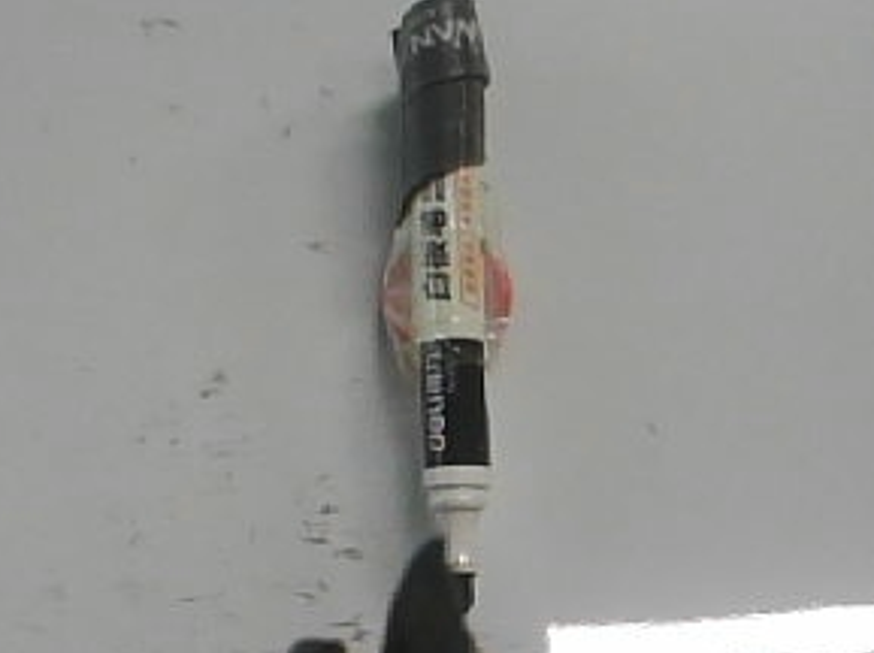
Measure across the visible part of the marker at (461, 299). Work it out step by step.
Physical span ≈ 2.8 cm
Opposite edges: (385, 299), (509, 299)
Span in the image = 509 − 385 = 124 px
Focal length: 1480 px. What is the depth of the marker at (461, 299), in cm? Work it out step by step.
Distance = focal length × physical span ÷ span in the image = 1480 × 2.8 ÷ 124 = 33.4 cm
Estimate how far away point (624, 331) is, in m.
0.346
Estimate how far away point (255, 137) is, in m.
0.359
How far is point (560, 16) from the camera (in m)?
0.363
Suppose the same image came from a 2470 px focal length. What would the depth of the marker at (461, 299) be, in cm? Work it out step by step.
Distance = focal length × physical span ÷ span in the image = 2470 × 2.8 ÷ 124 = 55.8 cm
